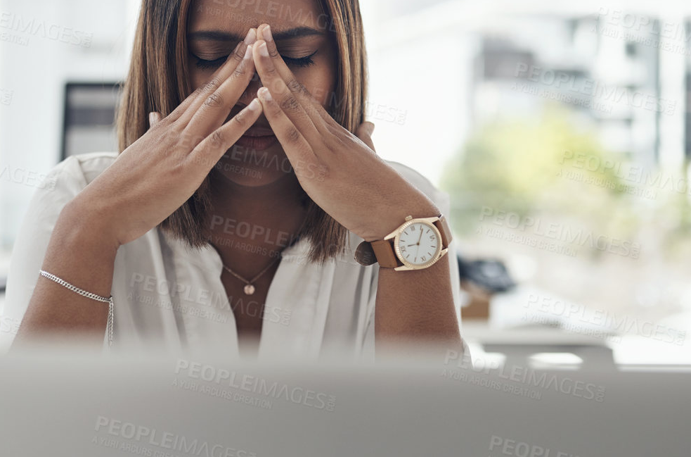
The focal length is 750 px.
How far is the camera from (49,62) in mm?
3992

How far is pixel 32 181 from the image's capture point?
139 inches

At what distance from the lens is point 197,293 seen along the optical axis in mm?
1138

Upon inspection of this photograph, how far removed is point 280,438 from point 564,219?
3723mm

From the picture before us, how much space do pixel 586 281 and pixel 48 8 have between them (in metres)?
3.13

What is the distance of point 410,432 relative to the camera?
0.37 meters

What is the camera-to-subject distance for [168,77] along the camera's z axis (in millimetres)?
1042

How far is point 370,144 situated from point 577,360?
16.3 inches

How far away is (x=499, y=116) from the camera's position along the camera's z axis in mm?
3830

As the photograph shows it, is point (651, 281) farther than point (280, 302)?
Yes

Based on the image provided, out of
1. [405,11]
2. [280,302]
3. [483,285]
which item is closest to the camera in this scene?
[280,302]

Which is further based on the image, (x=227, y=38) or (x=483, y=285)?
(x=483, y=285)

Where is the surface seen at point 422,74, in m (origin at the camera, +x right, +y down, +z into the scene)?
(0.38, -0.78, 3.82)

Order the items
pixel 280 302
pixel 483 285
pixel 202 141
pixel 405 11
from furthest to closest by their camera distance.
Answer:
pixel 405 11 → pixel 483 285 → pixel 280 302 → pixel 202 141

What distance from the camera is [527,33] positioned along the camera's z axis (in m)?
3.76

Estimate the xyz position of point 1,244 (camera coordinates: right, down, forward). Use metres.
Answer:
(-1.87, 0.09, 3.91)

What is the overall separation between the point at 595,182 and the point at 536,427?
366 centimetres

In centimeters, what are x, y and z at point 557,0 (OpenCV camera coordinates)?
(101, -110, 368)

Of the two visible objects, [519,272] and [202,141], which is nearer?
[202,141]

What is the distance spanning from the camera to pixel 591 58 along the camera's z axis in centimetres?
374

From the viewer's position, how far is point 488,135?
3.84m

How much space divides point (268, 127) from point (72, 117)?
3.84 feet

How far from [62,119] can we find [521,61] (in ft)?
8.25
